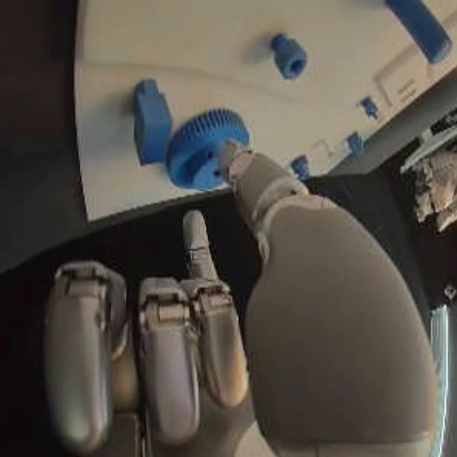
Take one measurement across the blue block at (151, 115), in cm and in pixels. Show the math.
Actual size ~ 3.2 cm
Edge pixels: (150, 79), (154, 163)
Apparent size = sqrt((154 - 150)**2 + (163 - 79)**2) = 84 px
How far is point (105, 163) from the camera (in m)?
0.098
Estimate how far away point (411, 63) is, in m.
0.129
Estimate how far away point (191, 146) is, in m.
0.114
